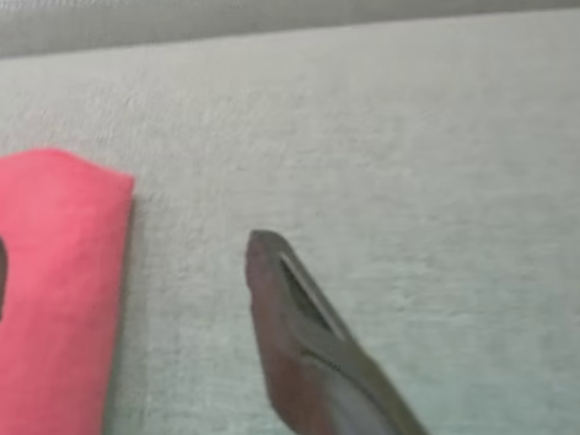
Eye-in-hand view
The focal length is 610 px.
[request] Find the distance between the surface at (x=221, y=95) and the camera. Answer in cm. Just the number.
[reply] 26.0
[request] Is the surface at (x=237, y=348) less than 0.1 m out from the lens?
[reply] nope
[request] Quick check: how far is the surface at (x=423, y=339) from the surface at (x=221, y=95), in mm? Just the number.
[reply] 138
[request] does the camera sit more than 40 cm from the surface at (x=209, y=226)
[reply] nope
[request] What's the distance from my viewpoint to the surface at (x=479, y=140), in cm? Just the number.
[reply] 22.9
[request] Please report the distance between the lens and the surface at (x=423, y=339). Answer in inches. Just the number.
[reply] 6.6
